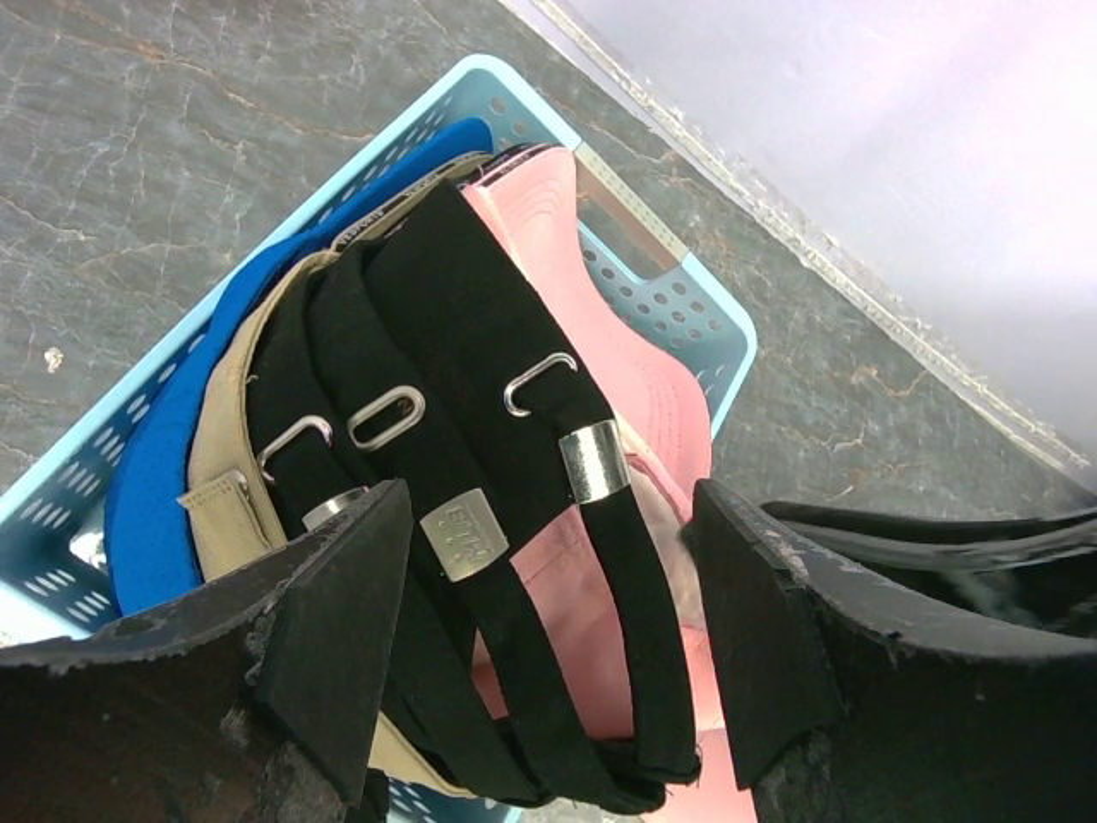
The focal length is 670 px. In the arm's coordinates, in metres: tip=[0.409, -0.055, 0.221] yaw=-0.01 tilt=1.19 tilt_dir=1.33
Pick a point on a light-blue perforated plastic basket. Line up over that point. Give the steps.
Light-blue perforated plastic basket: at (55, 595)
Where the gripper would land: (481, 511)
Error right in the image ≈ -0.102 m
Error up in the image ≈ -0.023 m
Image right, in the arm's axes = (cos(yaw), sin(yaw)) = (cos(-0.01), sin(-0.01)) = (1.000, -0.010)
Image up, in the arm's axes = (-sin(yaw), cos(yaw)) = (0.010, 1.000)
Move = error right * image right + error up * image up = -0.102 * (1.000, -0.010) + (-0.023) * (0.010, 1.000) = (-0.102, -0.022) m
Target = tip + move = (0.409, -0.055) + (-0.102, -0.022) = (0.307, -0.077) m
Length of the move = sqrt((-0.102)^2 + (-0.022)^2) = 0.104 m
Lined up to begin with (within 0.02 m)? 0.104 >= 0.02, so no
